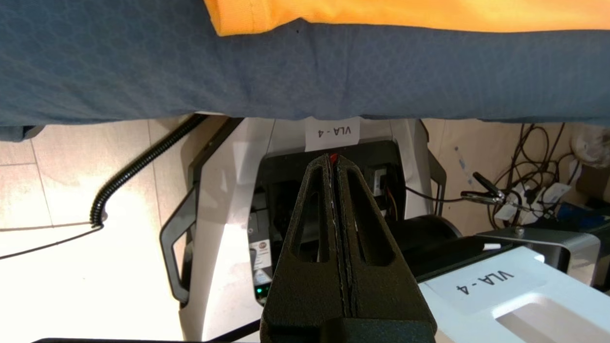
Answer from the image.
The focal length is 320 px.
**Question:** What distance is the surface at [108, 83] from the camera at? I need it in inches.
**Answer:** about 6.1 inches

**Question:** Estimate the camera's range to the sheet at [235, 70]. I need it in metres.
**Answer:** about 0.171 metres

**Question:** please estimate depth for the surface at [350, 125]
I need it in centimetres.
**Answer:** about 53.9 centimetres

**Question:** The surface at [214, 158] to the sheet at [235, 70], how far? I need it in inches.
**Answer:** about 13.3 inches

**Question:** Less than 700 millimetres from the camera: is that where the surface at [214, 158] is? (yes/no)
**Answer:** yes

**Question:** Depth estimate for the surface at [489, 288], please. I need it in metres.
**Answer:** about 0.286 metres

